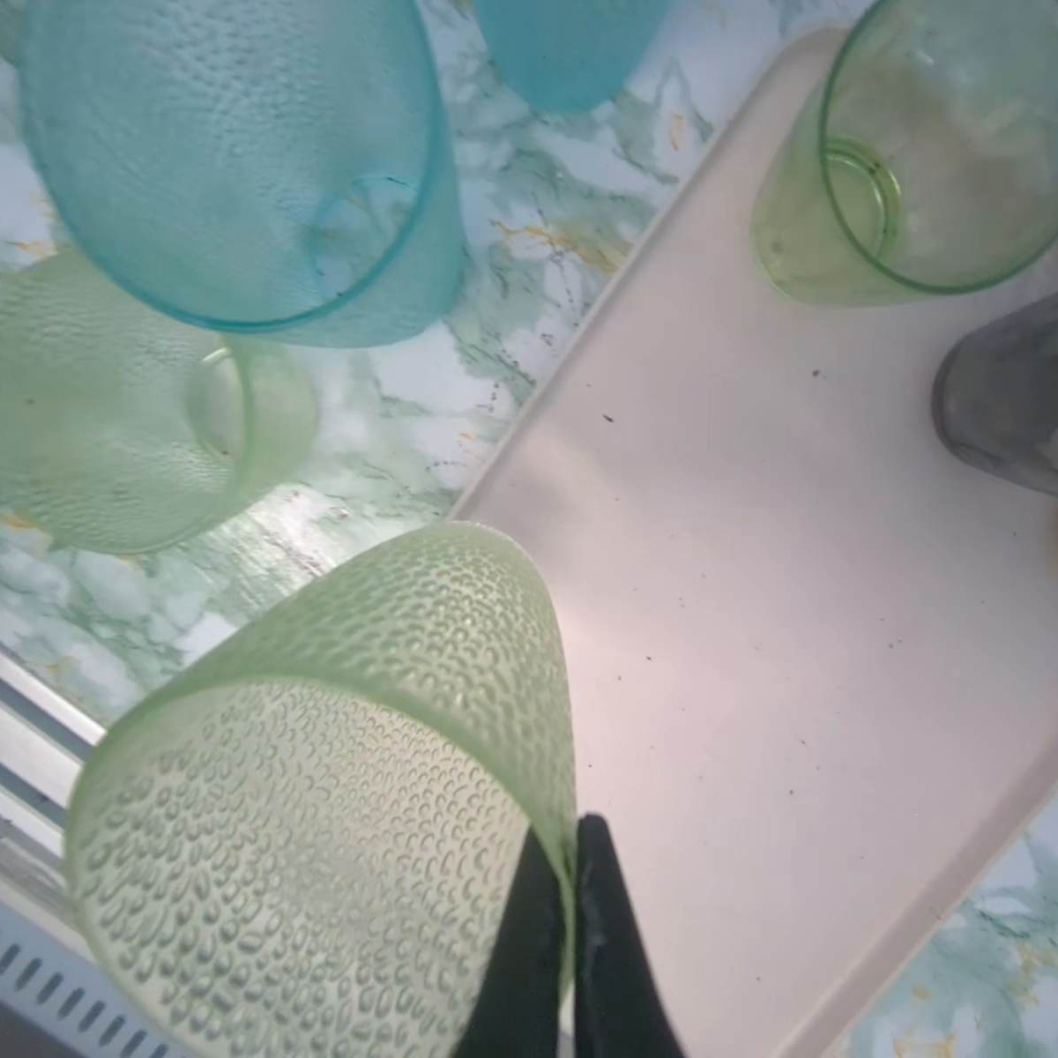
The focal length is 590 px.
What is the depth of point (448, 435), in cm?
23.6
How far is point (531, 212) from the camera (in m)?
0.23
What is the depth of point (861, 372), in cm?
23.5
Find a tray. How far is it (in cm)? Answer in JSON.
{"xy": [853, 670], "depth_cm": 25.3}
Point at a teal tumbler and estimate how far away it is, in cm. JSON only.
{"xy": [570, 78], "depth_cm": 21.8}
